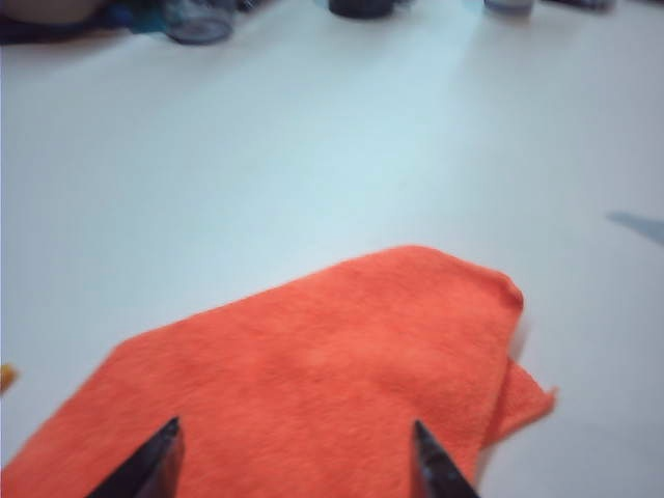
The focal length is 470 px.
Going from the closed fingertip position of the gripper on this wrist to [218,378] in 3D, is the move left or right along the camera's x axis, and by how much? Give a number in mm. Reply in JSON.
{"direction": "left", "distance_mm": 39}

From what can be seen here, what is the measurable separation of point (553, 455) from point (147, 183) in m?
0.260

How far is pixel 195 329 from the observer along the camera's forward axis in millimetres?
200

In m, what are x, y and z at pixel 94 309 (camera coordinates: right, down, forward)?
(-0.117, 0.028, 0.225)

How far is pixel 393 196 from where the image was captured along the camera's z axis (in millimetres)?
295

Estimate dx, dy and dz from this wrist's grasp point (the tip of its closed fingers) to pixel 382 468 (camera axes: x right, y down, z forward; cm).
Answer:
(2.4, 3.8, 6.9)

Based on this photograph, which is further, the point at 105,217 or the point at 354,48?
the point at 354,48

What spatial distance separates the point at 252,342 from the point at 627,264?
0.682ft

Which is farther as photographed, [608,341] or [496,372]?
[608,341]

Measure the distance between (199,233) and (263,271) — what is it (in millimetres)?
46

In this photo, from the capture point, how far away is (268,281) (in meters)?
0.241

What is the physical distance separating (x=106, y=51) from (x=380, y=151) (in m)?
0.271

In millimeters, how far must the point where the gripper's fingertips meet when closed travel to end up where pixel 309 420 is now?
82

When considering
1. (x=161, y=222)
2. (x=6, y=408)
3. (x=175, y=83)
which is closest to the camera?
(x=6, y=408)

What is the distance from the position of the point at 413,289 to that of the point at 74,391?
0.153 metres

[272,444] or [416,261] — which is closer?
[272,444]

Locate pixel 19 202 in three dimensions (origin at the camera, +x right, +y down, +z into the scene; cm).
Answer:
(-18.7, -2.8, 27.5)

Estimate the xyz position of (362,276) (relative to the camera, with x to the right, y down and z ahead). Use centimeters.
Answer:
(1.0, 1.2, 22.3)

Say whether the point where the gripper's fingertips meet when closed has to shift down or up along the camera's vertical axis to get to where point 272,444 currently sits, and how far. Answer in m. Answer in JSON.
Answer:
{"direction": "down", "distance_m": 0.031}

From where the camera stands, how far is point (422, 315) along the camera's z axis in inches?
8.40

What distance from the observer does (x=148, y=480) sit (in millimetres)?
78

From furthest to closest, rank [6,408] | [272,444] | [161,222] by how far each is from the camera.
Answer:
1. [161,222]
2. [6,408]
3. [272,444]

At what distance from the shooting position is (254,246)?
0.849ft

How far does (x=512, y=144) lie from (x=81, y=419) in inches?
12.16

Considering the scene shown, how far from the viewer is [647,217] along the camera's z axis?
29.1 centimetres

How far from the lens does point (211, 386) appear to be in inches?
7.15

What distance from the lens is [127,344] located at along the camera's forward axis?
195 mm
